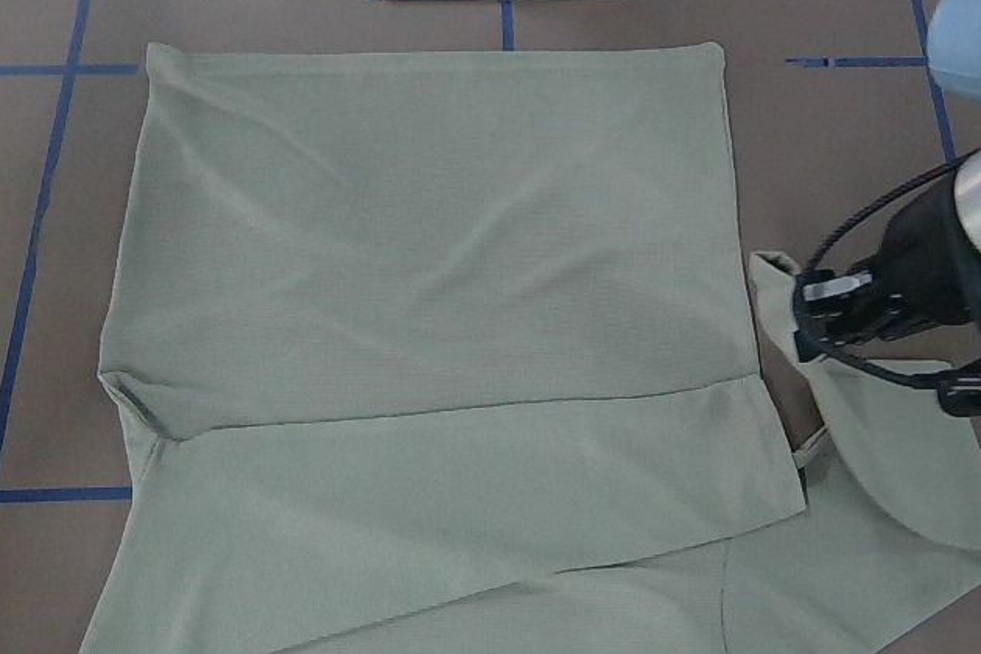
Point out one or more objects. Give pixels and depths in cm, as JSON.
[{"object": "olive green long-sleeve shirt", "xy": [469, 514], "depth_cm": 81.5}]
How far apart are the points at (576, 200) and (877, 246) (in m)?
0.264
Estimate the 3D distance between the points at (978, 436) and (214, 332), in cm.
62.3
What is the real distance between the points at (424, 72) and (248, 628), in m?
0.507
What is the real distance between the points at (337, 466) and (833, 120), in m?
0.543
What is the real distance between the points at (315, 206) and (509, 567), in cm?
36.0
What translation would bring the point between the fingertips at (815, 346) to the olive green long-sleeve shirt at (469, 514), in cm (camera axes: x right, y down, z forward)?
-24.1, 12.8, 9.9
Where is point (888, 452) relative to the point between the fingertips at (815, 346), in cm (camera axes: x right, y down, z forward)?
8.4, 8.4, 12.8
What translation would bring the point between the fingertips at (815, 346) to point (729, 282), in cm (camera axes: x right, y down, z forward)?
-3.2, -5.2, 19.0
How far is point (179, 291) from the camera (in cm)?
88.8
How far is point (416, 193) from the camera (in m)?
0.938
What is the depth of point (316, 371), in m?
0.860
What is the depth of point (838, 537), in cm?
82.2
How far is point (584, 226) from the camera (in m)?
0.933
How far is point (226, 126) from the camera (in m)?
0.959
